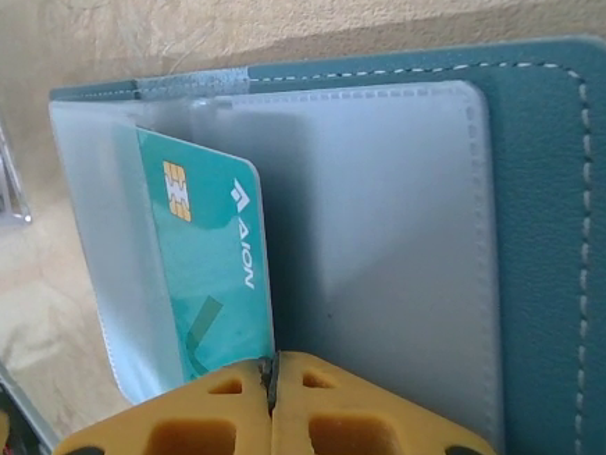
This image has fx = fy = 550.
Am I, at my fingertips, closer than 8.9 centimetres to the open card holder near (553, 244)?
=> Yes
